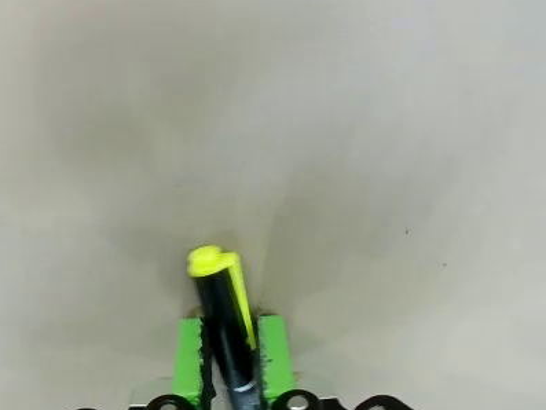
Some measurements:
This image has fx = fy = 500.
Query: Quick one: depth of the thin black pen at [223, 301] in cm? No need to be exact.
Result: 14 cm
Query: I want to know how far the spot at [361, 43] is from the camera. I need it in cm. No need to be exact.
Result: 13 cm
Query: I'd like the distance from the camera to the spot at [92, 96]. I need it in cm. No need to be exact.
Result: 13 cm
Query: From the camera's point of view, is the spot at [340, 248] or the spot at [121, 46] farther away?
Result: The spot at [340, 248]
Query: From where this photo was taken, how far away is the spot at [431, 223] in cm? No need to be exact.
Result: 15 cm
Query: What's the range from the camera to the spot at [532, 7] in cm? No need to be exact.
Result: 13 cm
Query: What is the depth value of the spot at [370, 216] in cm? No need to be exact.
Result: 15 cm
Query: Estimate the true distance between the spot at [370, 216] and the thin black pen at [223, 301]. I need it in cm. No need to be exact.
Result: 5 cm
